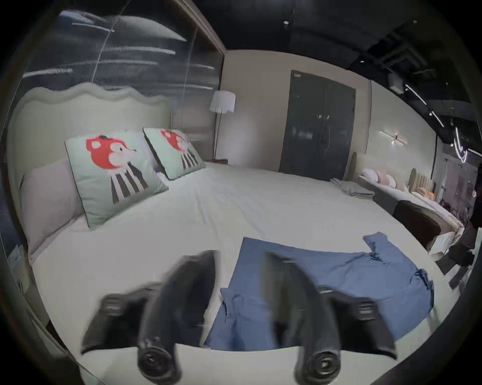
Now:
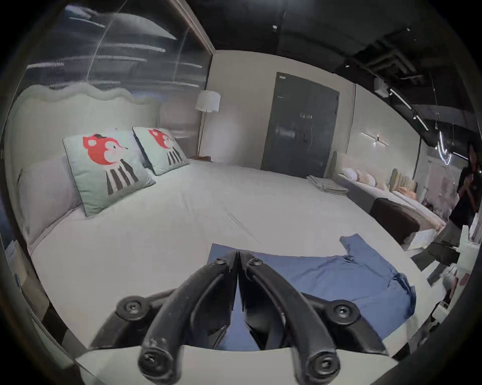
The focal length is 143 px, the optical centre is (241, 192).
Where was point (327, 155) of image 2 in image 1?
[347, 156]
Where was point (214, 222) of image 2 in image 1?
[237, 237]
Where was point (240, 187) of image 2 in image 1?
[263, 192]
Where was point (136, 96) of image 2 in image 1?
[146, 96]
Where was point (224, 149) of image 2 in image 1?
[240, 151]
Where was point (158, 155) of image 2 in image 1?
[171, 158]
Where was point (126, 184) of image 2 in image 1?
[134, 191]
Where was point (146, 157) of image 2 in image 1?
[158, 160]
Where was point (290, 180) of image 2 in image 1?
[314, 183]
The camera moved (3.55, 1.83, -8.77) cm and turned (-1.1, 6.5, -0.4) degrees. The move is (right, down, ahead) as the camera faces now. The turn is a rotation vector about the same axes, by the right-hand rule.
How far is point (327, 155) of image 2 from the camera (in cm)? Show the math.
Same point in image 1: (347, 156)
Lens distortion: too large to triangulate
Depth: about 268.8 cm
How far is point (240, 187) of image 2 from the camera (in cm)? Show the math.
Same point in image 1: (263, 192)
Lens distortion: small
Corrected for the turn = (263, 192) rotated by (1.1, -6.5, 0.4) degrees = (247, 189)
Disparity in x = 247 - 240 = 7 px, too small to triangulate
Depth: about 83.7 cm
